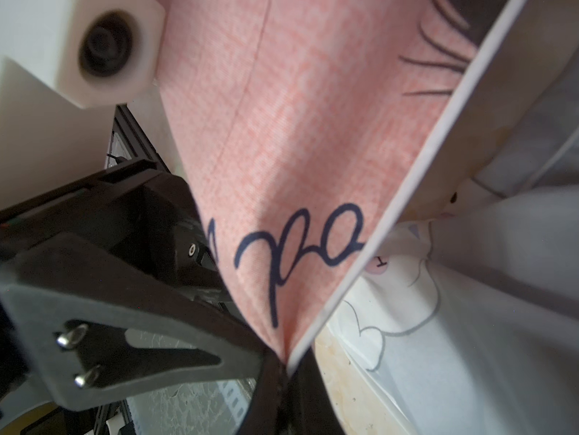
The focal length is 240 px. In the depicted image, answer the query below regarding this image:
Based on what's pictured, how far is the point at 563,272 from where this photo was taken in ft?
0.240

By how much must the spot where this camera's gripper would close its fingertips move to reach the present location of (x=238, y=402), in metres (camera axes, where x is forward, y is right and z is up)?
(0.184, -0.060, -0.147)

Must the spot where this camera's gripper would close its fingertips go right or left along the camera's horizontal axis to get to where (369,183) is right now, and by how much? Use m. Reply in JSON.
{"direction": "right", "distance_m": 0.021}

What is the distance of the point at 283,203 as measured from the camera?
73 mm

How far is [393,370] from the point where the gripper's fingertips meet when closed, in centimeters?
7.3

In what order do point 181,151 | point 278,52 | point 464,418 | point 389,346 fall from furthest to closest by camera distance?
point 389,346 > point 464,418 > point 181,151 > point 278,52

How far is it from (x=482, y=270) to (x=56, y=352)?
160 mm

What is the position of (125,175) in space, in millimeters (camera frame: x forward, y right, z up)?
(125, -84, 20)

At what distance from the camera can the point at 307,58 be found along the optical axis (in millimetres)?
60

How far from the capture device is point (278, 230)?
0.075 m

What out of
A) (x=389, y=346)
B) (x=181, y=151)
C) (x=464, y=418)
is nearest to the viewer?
(x=181, y=151)

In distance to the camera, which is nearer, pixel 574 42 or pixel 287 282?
pixel 287 282

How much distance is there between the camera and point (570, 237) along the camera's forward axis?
7.1 centimetres

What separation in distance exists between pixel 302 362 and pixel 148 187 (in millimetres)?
98

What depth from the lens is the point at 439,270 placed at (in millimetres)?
117

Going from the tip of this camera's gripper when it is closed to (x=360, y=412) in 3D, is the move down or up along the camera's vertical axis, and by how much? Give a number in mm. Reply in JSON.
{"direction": "down", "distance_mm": 88}

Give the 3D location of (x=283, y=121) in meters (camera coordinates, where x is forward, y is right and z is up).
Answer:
(0.066, -0.002, 0.024)

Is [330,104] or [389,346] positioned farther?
[389,346]

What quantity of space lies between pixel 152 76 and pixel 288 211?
0.064 metres

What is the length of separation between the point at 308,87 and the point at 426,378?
135 millimetres

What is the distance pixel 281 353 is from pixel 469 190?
0.124 m

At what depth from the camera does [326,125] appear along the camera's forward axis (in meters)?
0.064

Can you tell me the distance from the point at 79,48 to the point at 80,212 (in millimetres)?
55

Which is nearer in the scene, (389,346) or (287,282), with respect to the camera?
(287,282)

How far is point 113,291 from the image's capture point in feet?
0.247

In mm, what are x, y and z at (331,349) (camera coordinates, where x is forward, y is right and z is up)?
(201, 34, -101)

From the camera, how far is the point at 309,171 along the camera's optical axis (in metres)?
0.070
